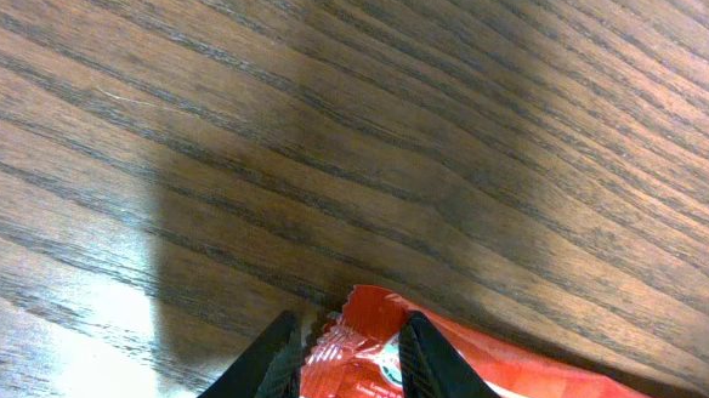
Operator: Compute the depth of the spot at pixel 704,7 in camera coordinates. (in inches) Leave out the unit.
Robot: 4.4
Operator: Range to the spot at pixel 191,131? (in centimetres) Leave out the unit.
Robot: 8.7
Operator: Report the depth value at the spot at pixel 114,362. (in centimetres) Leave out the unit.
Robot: 9.0
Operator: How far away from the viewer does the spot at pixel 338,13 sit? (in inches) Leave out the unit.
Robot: 3.6
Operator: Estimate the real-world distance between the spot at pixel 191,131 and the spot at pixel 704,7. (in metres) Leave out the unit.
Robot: 0.143
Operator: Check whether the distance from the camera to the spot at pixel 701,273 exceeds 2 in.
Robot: yep
